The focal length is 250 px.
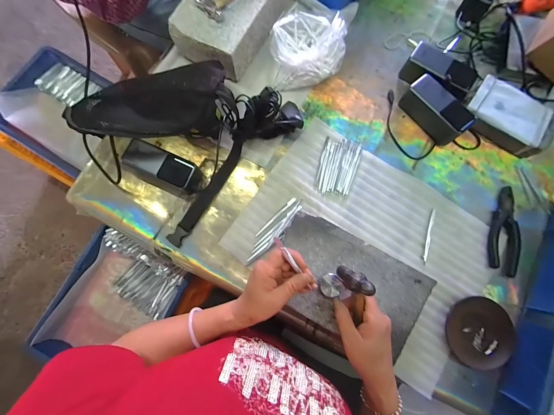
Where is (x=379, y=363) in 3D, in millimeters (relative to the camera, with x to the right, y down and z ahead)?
(131, 200, 319)

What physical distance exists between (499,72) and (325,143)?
0.42 m

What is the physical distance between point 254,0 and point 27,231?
1228mm

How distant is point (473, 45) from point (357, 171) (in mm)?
396

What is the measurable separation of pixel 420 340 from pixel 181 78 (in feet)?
1.98

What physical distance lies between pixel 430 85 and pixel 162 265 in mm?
727

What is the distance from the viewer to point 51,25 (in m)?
1.31

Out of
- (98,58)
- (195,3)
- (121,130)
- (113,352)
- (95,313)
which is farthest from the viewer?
(98,58)

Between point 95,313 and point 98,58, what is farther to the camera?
point 98,58

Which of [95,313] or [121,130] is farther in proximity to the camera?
[95,313]

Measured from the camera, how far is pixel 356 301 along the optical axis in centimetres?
35.1

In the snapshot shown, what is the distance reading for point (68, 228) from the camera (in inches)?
40.64

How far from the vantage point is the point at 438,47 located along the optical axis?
55.0cm

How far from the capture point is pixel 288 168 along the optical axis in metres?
0.49

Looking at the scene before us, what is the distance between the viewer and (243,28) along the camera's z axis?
18.27 inches

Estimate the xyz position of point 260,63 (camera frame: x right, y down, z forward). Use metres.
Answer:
(-0.037, -0.314, 0.544)

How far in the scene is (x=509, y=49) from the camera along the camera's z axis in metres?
0.53

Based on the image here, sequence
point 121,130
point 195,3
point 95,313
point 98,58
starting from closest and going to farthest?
point 121,130, point 195,3, point 95,313, point 98,58

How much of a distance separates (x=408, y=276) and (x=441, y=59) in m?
0.42

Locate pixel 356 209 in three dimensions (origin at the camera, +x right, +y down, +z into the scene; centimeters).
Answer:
(15.3, 0.5, 47.9)

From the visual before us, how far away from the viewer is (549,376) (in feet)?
1.21

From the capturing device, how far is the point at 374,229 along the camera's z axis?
0.47m

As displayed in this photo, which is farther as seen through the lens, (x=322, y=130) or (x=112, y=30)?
(x=112, y=30)
